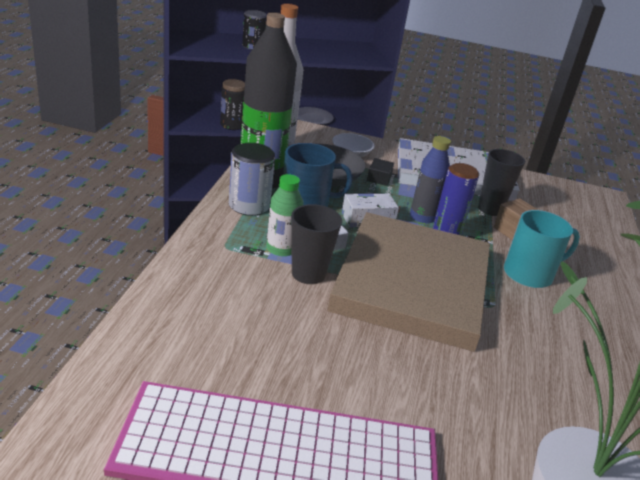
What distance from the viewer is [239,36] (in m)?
2.28

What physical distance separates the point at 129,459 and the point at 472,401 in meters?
0.43

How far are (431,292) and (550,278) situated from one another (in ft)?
0.78

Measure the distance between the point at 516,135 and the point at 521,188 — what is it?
2.63m

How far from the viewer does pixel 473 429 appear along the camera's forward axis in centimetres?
82.6

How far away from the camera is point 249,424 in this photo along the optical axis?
76.6 centimetres

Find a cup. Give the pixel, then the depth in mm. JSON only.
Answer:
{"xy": [499, 179], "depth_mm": 1233}

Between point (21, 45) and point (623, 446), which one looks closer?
point (623, 446)

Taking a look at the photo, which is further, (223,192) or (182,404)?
(223,192)

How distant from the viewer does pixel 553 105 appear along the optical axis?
9.579 feet

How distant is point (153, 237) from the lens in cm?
256.2

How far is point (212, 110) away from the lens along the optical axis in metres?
2.36

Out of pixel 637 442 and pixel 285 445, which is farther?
pixel 637 442

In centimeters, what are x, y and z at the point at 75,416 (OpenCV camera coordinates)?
(-28.1, 20.3, 76.5)

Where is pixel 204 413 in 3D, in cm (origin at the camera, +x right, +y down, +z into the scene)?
(-13.4, 20.2, 77.5)

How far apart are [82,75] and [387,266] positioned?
2.50 meters

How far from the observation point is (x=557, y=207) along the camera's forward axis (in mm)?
1347

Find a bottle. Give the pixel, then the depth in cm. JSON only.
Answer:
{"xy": [431, 181], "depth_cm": 118.0}

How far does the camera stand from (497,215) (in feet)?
4.04
